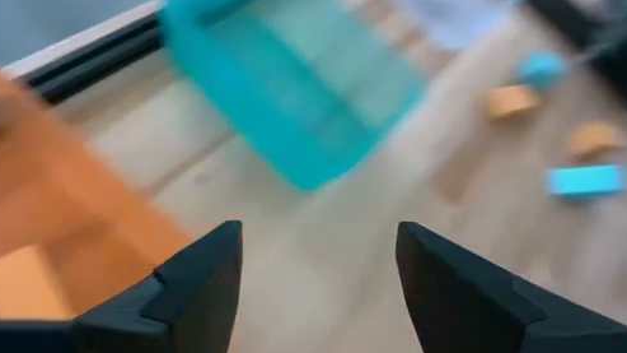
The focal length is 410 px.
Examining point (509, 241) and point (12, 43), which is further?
point (12, 43)

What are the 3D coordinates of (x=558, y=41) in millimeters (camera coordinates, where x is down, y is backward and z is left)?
(-186, -581, -337)

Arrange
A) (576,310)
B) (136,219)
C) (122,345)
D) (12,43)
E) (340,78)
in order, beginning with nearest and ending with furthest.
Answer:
(122,345) < (576,310) < (136,219) < (340,78) < (12,43)

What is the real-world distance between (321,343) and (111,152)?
0.644 ft

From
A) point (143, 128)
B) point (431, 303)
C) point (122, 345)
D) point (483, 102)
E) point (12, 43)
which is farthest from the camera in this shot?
point (12, 43)

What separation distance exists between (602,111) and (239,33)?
18.70 inches

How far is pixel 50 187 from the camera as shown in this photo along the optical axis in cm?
25.3

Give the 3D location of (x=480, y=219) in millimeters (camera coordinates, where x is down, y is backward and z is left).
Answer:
(39, -386, -151)

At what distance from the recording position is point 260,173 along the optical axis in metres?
0.317

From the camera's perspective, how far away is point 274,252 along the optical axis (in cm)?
29.6

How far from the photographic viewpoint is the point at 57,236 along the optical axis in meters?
0.245

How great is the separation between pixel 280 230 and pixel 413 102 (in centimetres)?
14.4

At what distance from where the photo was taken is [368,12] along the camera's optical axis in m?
0.443

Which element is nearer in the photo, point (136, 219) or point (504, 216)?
point (136, 219)

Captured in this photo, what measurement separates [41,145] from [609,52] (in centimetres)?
67.1

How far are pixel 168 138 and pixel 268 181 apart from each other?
8.2cm

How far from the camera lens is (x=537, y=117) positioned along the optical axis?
19.13 inches

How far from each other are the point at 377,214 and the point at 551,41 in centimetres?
41.4

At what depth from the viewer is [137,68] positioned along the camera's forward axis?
1.029ft

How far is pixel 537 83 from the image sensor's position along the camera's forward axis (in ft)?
1.630

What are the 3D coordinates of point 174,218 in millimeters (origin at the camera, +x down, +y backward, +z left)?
(29, -278, 95)

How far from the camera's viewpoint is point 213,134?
316 millimetres

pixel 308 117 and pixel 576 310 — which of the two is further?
pixel 308 117
